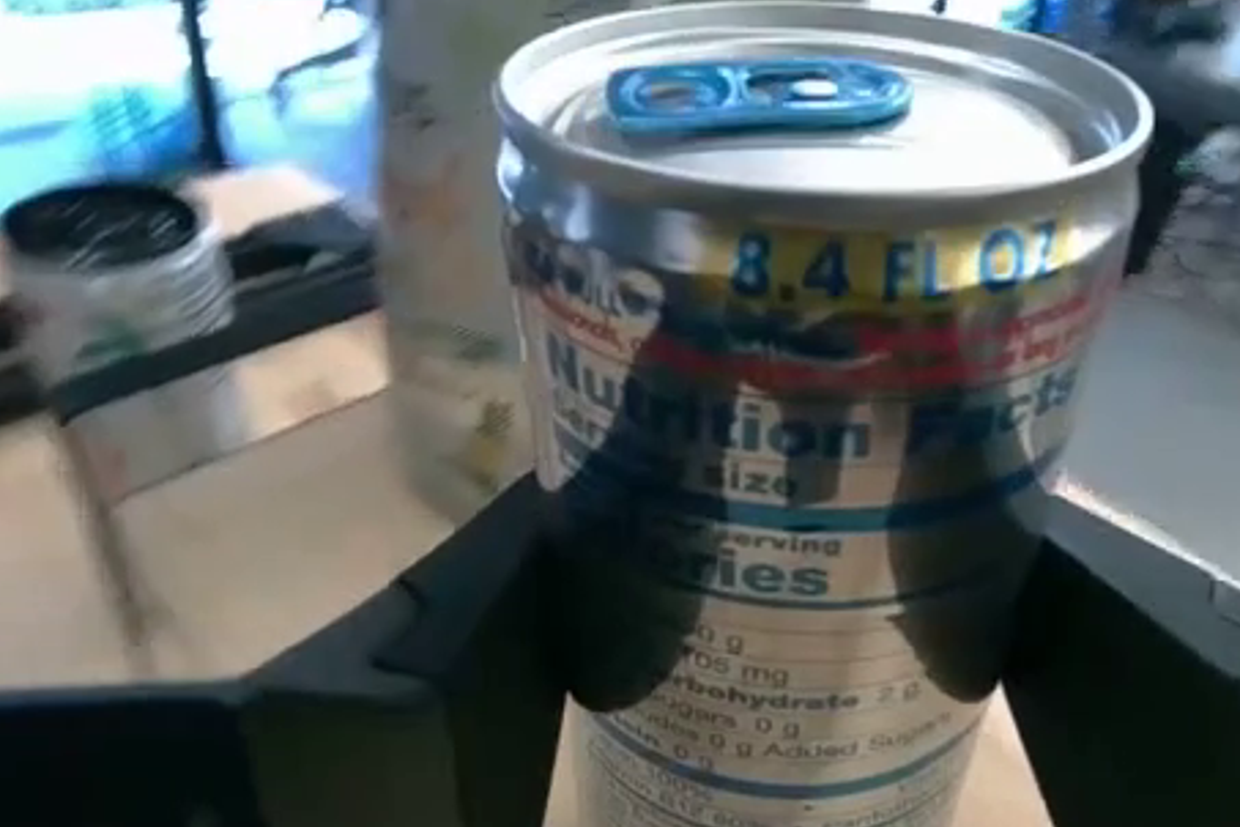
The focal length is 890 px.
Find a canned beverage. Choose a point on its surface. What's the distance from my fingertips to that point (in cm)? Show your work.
Where the fingertips would meet: pixel (799, 500), depth: about 10.9 cm
Canned beverage: pixel (819, 182), depth: about 5.8 cm
Forward = object depth - fingertip depth = 5.8 - 10.9 = -5.1 cm
Right of the fingertips: about -0.4 cm
Down from the fingertips: about -2.9 cm
Distance = sqrt(forward^2 + right^2 + down^2) = sqrt((-5.1)^2 + (-0.4)^2 + (-2.9)^2) = 5.9 cm
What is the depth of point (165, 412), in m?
0.282
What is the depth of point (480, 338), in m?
0.170
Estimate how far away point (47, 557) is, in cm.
34.7
